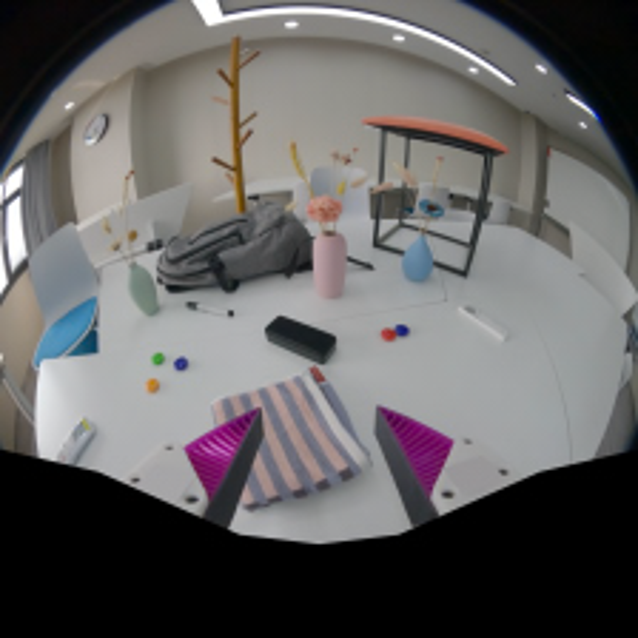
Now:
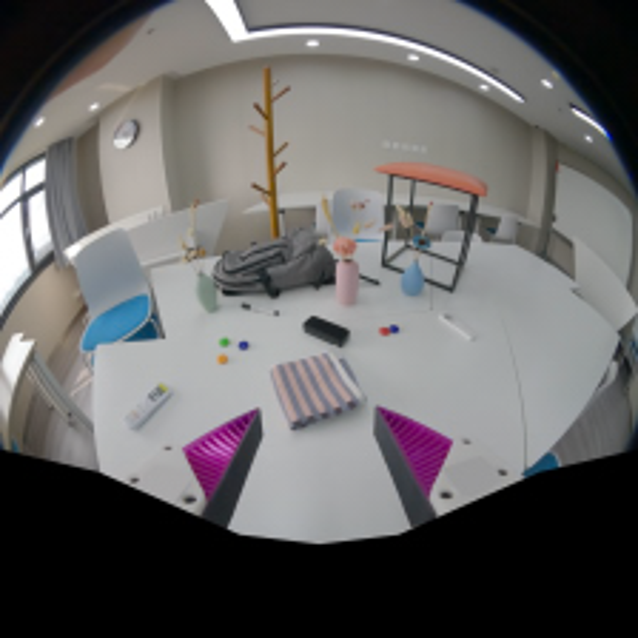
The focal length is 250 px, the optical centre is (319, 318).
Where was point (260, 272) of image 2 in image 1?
[210, 257]
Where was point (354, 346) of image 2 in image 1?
[344, 359]
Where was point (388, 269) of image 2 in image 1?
[383, 249]
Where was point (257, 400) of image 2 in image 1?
hidden
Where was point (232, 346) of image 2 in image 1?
[167, 364]
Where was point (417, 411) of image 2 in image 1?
hidden
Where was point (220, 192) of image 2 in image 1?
[190, 183]
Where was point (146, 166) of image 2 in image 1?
[114, 161]
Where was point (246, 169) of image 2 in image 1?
[217, 156]
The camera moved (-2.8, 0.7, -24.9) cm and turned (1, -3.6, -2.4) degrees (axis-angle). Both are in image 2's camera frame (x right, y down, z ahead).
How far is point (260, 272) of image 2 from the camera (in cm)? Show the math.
Same point in image 1: (210, 257)
Lens distortion: too large to triangulate
Depth by eye ≈ 85.4 cm
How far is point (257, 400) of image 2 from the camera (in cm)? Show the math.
Same point in image 1: hidden, so can't triangulate
Depth by eye ≈ 54.6 cm
